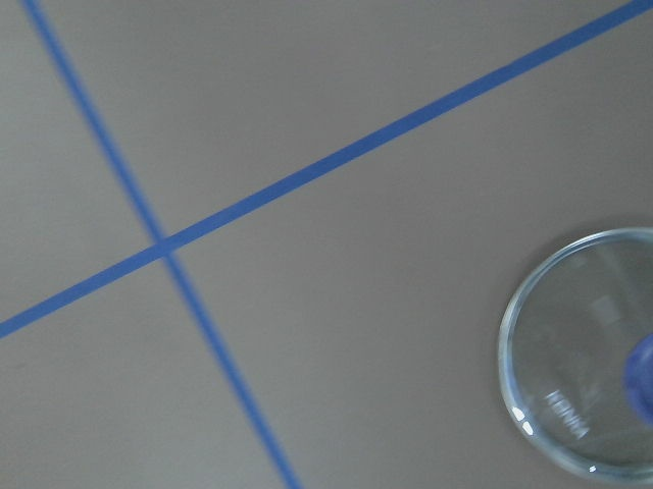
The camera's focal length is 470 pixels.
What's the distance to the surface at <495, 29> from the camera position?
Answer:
Roughly 12.5 inches.
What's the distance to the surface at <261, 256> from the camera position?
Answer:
Roughly 13.2 inches.
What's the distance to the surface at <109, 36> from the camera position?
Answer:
Roughly 13.1 inches.
